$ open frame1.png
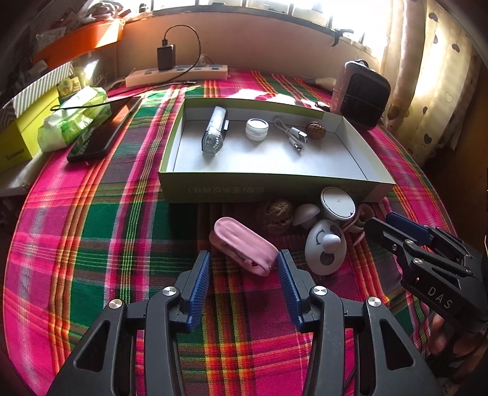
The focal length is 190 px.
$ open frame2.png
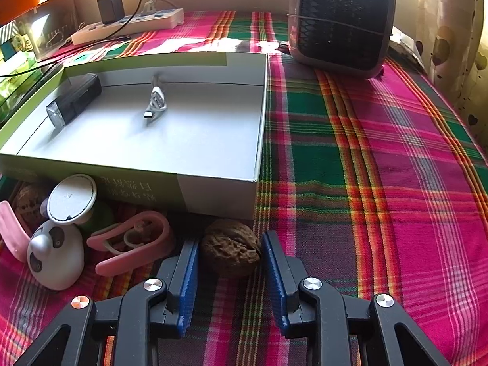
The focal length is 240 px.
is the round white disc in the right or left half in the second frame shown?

left

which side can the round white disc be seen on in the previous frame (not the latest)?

right

